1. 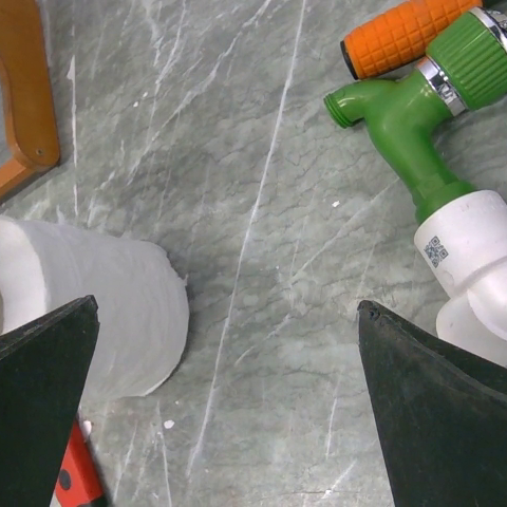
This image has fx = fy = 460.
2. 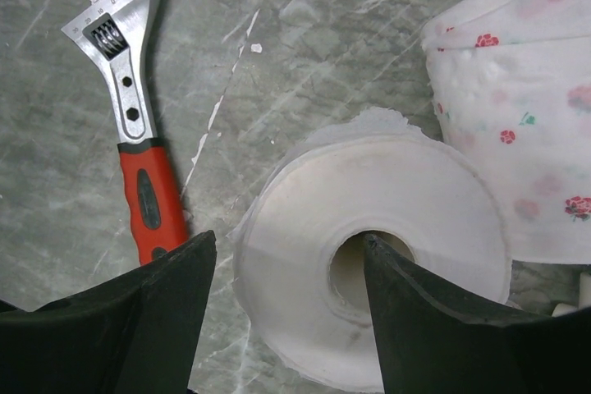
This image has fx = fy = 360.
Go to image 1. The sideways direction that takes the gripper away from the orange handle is left.
